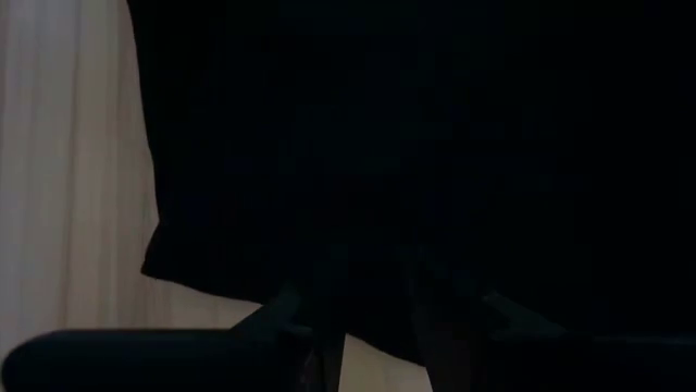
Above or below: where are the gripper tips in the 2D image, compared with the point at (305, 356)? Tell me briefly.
In the 2D image, the gripper tips are above the point at (305, 356).
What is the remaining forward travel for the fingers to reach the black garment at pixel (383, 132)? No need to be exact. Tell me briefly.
Close to 69 mm.
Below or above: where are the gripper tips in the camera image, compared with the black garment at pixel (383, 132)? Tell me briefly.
In the camera image, the gripper tips are below the black garment at pixel (383, 132).
